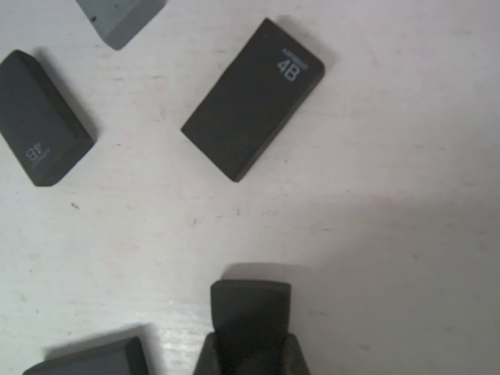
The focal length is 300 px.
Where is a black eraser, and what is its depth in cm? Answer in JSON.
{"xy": [275, 72], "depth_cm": 8.8}
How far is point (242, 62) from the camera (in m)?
0.090
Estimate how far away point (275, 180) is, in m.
0.092
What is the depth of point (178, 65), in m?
0.098
